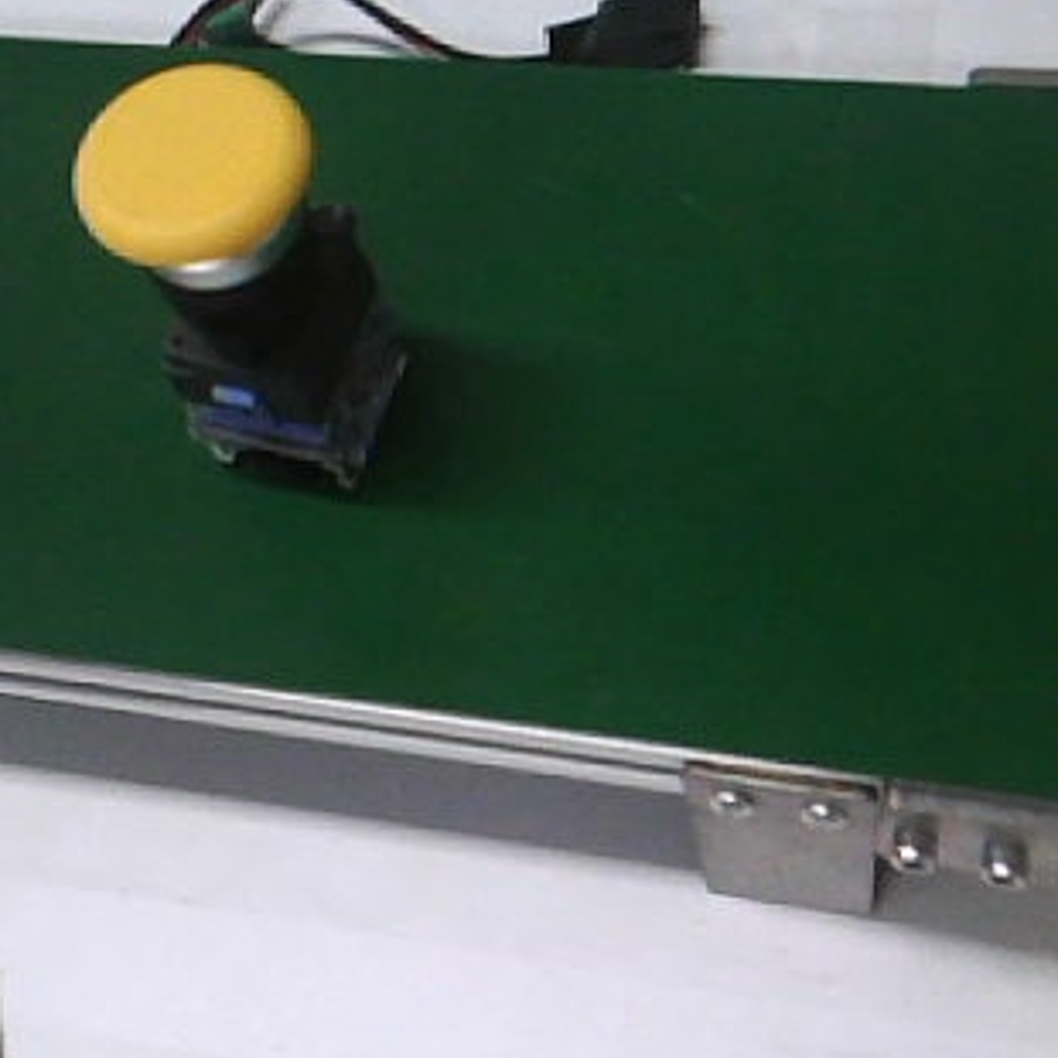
Tell me the width of the yellow button at [189, 172] in the real world. (in centimetres) No need to be exact. Just the number.
Answer:
4
Can you tell how far the yellow button at [189, 172] is from the camera? (in centimetres) No need to be exact. Just the number.
Answer:
26
